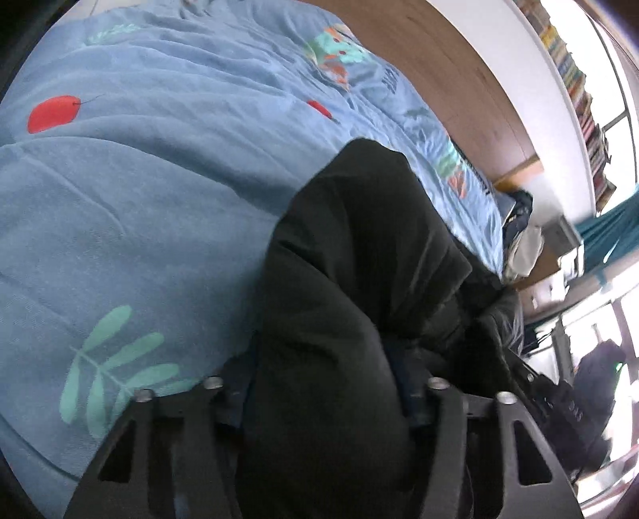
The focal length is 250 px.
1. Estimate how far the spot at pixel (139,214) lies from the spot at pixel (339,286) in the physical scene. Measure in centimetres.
About 9.9 centimetres
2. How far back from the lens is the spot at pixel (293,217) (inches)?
About 4.1 inches
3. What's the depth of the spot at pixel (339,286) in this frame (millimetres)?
About 100 millimetres
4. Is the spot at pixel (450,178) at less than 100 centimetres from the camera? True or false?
True
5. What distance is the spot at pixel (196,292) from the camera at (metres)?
About 0.096 metres
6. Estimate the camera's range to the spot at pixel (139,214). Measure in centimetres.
About 8.9 centimetres
